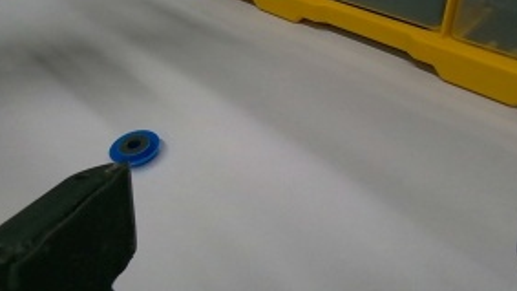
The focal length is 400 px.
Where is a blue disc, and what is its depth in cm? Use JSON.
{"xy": [136, 147], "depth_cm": 23.6}
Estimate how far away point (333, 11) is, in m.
0.316
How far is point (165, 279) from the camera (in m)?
0.178
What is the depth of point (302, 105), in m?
0.262
